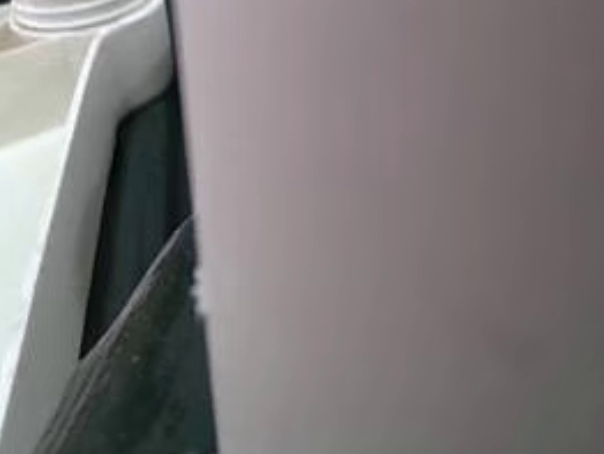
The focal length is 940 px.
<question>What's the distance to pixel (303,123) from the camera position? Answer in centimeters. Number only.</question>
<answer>6.1</answer>
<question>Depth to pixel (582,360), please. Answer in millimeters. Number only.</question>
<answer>61</answer>
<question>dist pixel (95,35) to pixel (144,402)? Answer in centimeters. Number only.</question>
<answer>25.5</answer>
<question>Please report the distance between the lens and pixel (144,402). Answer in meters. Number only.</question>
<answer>0.072</answer>
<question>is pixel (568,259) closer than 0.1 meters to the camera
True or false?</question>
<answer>true</answer>
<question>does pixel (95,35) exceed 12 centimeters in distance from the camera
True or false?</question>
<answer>true</answer>
